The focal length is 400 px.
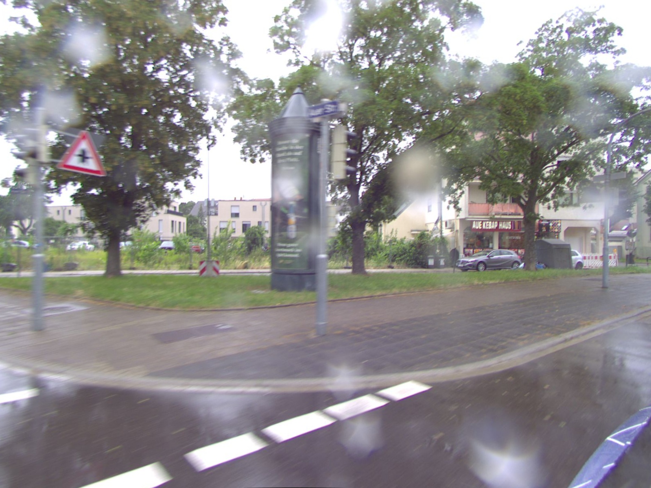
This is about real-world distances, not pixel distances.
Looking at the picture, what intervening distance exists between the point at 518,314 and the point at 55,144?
9.06 metres

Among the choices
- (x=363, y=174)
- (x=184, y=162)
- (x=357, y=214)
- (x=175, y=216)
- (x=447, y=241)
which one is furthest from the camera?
(x=175, y=216)

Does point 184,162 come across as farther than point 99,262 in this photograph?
No

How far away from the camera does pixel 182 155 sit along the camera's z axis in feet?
43.1

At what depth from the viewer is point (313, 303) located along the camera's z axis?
8503 millimetres

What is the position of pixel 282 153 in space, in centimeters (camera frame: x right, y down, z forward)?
(-112, -227, 1043)

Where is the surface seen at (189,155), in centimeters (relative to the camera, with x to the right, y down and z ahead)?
(-460, -288, 1332)

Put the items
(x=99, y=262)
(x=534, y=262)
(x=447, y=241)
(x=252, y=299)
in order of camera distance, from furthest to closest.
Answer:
(x=99, y=262) → (x=447, y=241) → (x=534, y=262) → (x=252, y=299)

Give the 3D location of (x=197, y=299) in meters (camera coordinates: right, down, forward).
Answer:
(-2.72, 1.14, 8.39)

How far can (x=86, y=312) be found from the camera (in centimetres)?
755

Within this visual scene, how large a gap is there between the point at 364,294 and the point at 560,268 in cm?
1398

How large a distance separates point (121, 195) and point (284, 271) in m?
7.05

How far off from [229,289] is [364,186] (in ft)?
22.2

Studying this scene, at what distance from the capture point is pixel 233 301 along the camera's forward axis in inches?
323

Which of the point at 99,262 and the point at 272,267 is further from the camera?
the point at 99,262

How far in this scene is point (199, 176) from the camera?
13535mm

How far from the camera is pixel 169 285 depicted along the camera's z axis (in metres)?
11.5

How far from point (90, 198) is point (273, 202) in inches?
238

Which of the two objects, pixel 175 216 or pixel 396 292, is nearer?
pixel 396 292

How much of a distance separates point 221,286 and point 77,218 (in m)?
6.10

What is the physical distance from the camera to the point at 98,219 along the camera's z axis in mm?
12719

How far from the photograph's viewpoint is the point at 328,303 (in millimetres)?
8690

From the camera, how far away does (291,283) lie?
10.3 metres
